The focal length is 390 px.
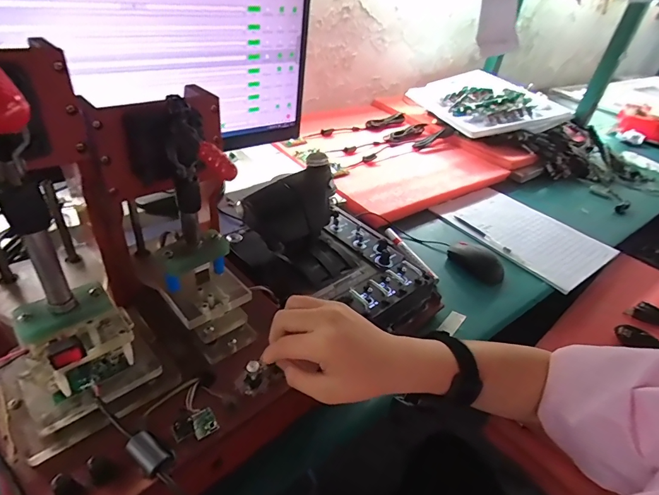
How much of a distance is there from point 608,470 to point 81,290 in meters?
0.449

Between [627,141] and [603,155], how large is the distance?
22.1 cm

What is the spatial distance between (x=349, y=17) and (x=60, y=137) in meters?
0.874

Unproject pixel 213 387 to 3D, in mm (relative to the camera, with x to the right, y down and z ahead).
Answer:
(-102, 123, 342)

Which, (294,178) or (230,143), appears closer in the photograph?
(294,178)

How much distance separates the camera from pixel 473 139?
3.067 ft

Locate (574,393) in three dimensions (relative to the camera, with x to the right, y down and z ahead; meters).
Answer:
(0.202, 0.120, 0.321)

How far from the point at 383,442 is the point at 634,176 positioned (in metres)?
0.912

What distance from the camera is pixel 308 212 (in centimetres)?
50.8

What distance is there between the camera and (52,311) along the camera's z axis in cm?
29.4

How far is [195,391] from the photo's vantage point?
1.088 ft

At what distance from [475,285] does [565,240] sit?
24.1 centimetres

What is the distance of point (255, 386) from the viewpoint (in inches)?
13.54

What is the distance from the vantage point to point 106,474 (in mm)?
278

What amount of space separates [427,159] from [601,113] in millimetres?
1056

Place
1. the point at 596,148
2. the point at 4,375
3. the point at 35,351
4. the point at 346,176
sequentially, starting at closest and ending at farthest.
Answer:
the point at 35,351, the point at 4,375, the point at 346,176, the point at 596,148

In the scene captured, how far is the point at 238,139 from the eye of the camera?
2.321 feet

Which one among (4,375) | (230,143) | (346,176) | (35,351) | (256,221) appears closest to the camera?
(35,351)

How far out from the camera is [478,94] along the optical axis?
40.63 inches

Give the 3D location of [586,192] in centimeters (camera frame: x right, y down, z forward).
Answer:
(59.9, -12.9, 90.7)

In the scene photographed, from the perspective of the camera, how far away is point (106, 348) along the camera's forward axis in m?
0.297

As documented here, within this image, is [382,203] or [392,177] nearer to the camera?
[382,203]

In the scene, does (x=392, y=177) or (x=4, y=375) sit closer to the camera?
(x=4, y=375)
